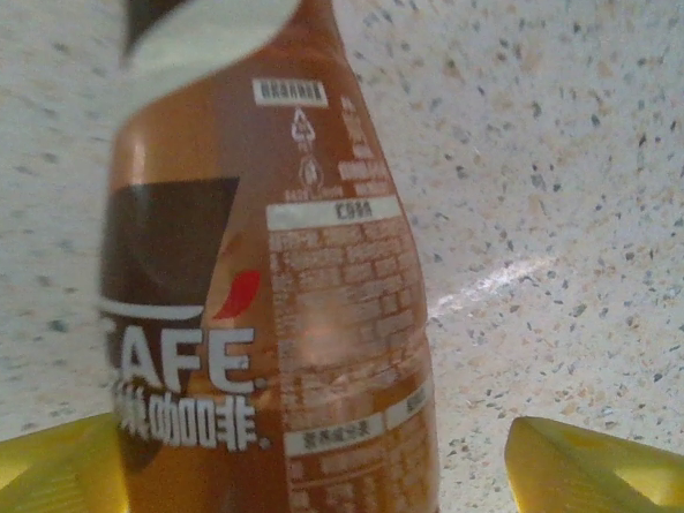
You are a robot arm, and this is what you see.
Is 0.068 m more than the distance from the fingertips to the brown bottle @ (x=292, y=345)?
yes

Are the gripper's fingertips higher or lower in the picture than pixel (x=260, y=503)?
higher

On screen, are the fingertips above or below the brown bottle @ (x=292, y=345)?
below

